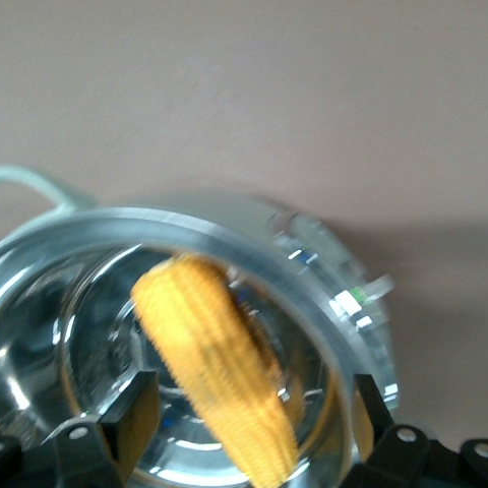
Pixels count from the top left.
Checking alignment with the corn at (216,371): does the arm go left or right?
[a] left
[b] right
[a]

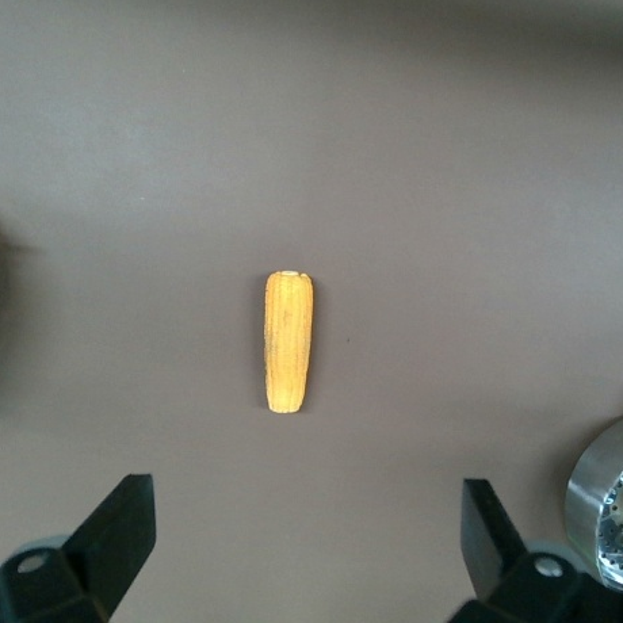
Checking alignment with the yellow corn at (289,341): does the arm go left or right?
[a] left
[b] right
[a]

